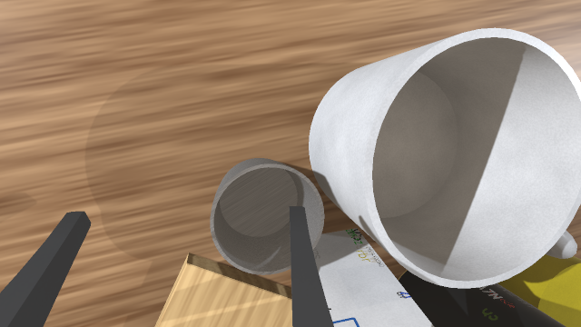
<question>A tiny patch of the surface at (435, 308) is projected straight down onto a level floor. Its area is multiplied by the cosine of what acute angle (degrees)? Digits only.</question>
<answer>90</answer>
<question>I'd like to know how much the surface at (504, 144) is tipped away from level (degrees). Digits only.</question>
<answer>89</answer>
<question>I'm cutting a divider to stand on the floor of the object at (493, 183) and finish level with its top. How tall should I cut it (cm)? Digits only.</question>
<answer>7.2</answer>
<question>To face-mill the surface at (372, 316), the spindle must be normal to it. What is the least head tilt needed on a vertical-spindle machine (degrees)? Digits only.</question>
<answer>80</answer>
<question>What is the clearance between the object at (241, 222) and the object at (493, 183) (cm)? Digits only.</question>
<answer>0.7</answer>
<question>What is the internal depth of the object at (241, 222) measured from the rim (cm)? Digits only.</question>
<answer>3.7</answer>
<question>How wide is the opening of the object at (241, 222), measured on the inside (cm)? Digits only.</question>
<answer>4.8</answer>
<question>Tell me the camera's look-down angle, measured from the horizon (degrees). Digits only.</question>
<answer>75</answer>
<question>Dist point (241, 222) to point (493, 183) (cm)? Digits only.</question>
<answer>13.0</answer>
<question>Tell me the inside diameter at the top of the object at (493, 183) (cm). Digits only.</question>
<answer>8.8</answer>
